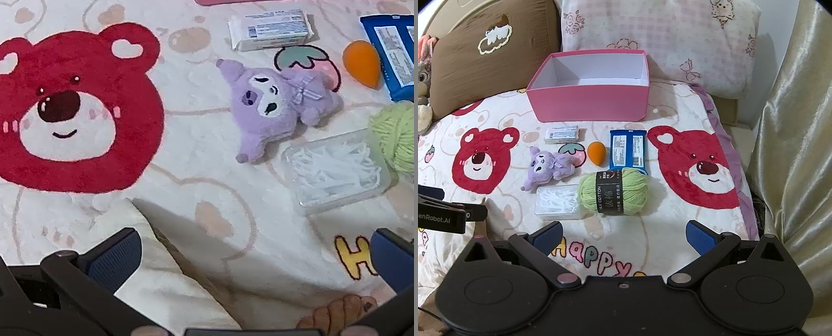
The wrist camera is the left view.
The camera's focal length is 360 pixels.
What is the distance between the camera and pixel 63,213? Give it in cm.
32.5 centimeters

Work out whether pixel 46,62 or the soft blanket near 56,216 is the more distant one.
pixel 46,62

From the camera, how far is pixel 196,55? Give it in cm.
38.0 centimeters

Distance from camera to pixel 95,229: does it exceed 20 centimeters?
yes

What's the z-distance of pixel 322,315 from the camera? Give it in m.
0.277 meters

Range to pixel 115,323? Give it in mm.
69 millimeters

